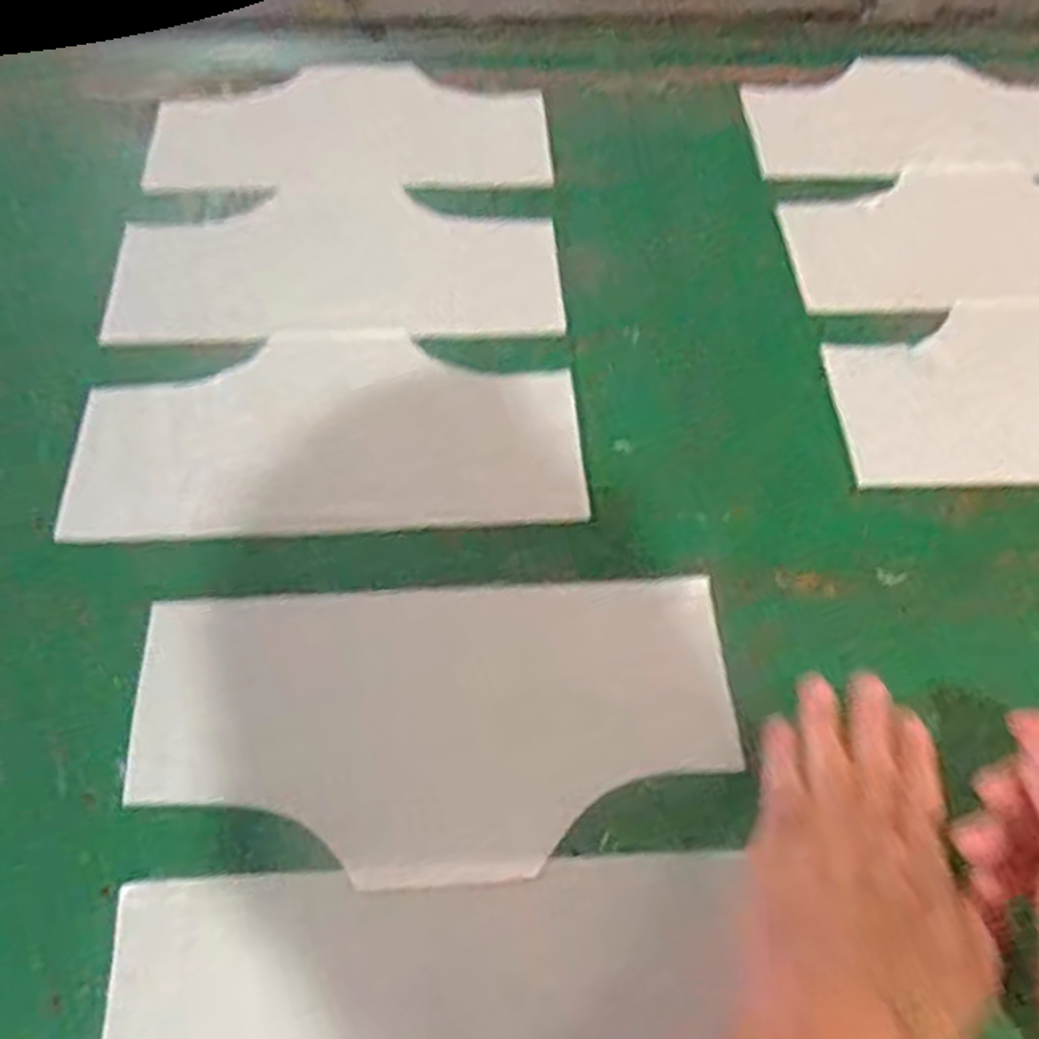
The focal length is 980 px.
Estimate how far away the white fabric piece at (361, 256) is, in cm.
74.5
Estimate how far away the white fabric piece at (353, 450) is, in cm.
65.0
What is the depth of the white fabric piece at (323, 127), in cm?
84.5
